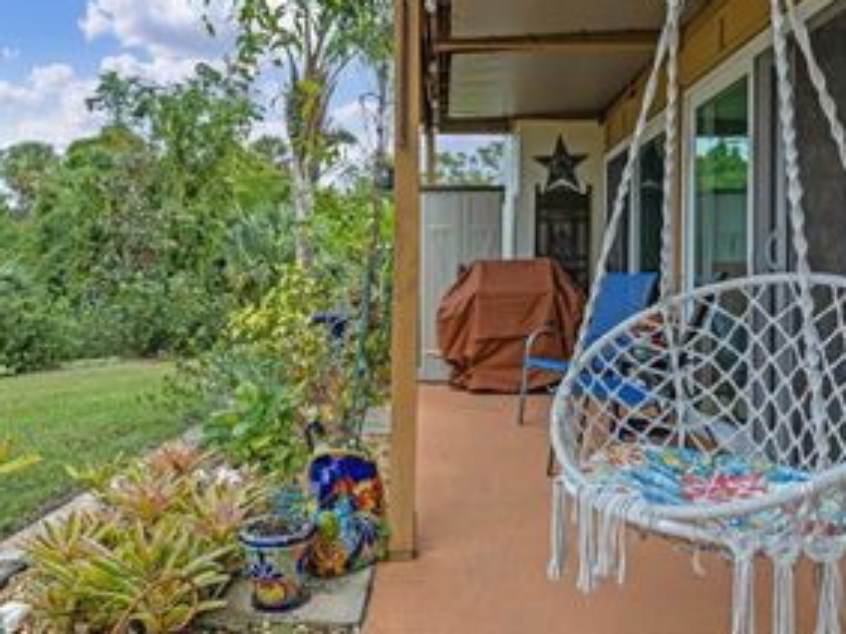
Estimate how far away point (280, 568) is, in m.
2.326
